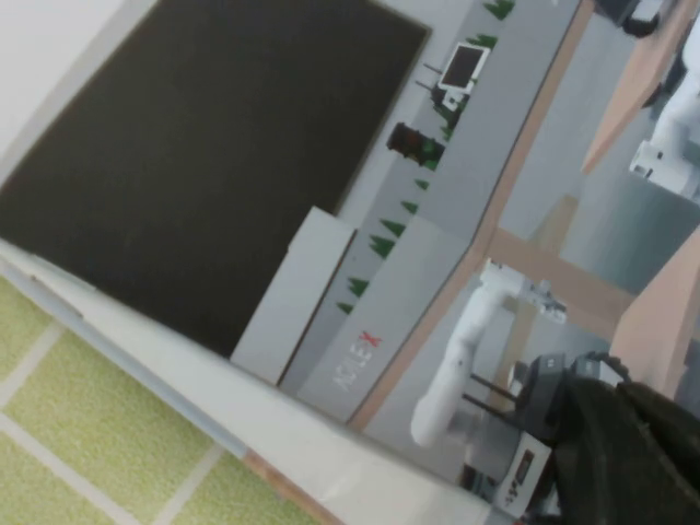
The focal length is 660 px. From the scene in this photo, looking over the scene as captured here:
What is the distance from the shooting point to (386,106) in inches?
6.40

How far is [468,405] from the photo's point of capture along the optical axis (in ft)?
0.447

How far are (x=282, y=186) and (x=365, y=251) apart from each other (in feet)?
0.083

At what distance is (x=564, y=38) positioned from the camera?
0.528 feet

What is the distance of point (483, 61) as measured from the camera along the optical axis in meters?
0.162

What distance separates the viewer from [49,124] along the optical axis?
159 mm

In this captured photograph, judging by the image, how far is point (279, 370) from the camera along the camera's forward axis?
5.85 inches

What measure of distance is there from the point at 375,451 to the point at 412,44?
0.099 m

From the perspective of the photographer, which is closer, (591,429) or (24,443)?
(591,429)

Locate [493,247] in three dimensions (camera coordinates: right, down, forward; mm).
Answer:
(34, -5, 150)

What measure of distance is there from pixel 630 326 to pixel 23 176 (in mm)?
141

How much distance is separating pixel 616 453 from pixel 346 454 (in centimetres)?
6.7

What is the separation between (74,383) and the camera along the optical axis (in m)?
0.150

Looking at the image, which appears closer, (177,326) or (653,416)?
(653,416)

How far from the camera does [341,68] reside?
0.166 metres

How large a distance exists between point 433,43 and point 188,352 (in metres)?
0.096

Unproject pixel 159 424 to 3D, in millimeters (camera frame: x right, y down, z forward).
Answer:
(-42, 35, 150)

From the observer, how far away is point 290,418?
0.144 meters

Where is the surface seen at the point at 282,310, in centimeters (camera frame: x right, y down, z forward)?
(-1.4, 0.9, 15.1)

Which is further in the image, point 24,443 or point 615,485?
point 24,443

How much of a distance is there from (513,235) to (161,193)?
8.3 cm
